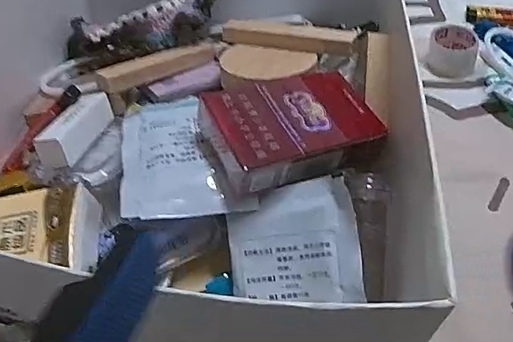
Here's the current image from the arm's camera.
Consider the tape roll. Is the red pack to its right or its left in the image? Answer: Left.
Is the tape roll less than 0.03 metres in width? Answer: No.
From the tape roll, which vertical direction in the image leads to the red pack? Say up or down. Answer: Down.
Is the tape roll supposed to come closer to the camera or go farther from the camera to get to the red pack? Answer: Closer.
